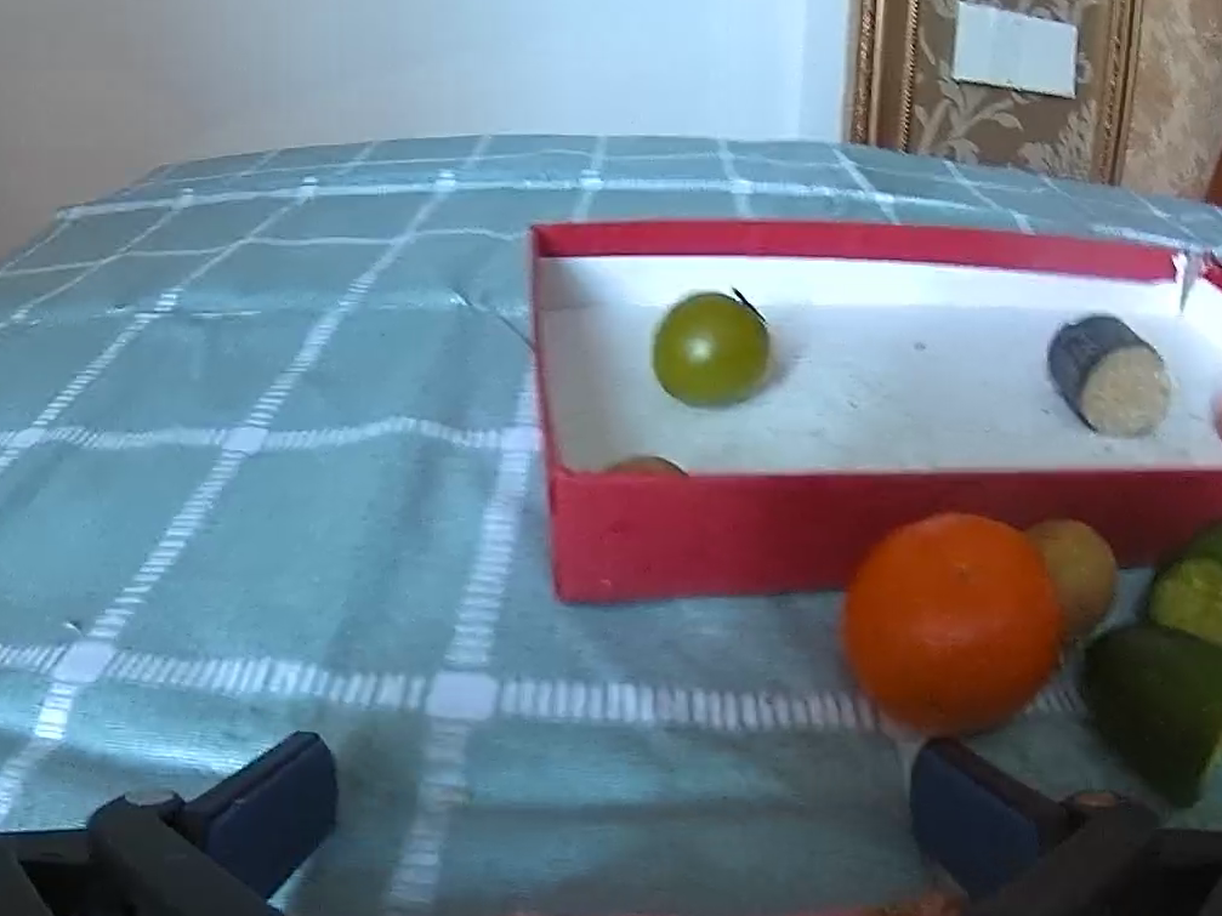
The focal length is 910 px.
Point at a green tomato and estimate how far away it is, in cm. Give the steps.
Location: (712, 342)
Endpoints: (653, 349), (768, 349)
Size in the image = 768 - 653 = 115 px
Real size ≈ 3.4 cm
Depth = focal length · real size / size in the image = 910 · 3.4 / 115 = 26.9 cm
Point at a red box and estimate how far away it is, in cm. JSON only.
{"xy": [902, 331], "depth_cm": 32.7}
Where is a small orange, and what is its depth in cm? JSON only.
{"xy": [949, 627], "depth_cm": 15.3}
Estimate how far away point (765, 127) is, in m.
0.911
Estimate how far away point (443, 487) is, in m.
0.240
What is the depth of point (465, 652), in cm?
18.6
